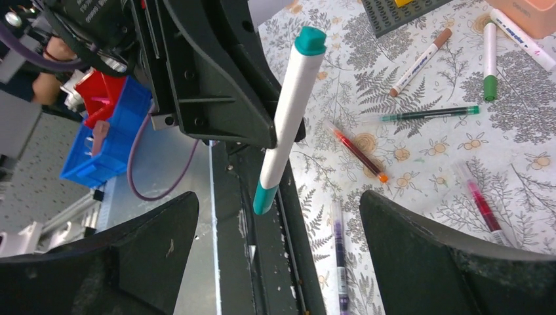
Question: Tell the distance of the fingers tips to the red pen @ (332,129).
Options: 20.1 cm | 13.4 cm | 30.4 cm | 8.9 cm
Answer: 30.4 cm

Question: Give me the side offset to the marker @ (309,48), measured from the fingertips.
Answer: Right 1.2 cm

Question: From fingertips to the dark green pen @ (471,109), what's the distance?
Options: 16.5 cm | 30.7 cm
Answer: 30.7 cm

